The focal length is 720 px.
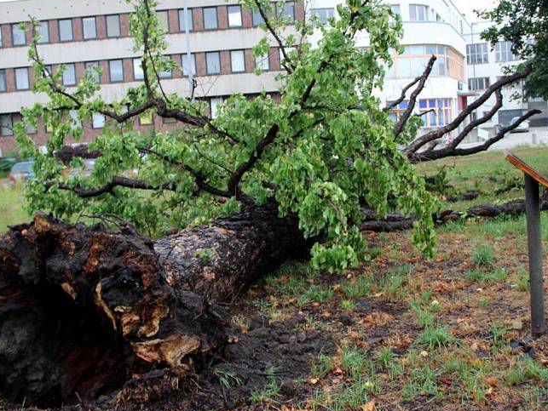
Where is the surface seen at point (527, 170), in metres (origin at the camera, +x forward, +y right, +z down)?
(4.45, 1.56, -0.22)

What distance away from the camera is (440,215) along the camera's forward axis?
8.96 meters

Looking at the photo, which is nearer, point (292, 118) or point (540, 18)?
point (292, 118)

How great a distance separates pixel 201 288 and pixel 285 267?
1.78 metres

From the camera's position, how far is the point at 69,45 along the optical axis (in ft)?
158

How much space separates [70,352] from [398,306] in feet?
8.29

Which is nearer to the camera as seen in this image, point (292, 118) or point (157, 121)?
point (292, 118)

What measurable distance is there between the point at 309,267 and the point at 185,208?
1479mm

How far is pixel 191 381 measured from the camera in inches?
159

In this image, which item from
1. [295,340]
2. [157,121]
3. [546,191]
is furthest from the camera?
[157,121]

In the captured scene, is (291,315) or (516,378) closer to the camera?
(516,378)

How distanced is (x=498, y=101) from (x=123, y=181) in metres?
5.35

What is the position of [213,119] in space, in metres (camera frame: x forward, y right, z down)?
(6.97, -0.59, -0.84)

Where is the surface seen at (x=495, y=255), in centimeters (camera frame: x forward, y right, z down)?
(706, 217, 49)

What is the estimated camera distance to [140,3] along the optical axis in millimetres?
7304

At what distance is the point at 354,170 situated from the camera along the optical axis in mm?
6567

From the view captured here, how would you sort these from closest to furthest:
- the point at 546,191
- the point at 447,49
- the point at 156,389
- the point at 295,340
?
the point at 156,389 → the point at 295,340 → the point at 546,191 → the point at 447,49

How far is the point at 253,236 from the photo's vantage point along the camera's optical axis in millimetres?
6508

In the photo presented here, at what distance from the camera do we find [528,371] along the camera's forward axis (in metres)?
4.18

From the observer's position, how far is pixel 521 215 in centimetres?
910

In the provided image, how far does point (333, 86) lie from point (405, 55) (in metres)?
44.0

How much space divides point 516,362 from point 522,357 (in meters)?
0.10

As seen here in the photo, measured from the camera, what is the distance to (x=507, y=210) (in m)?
9.11
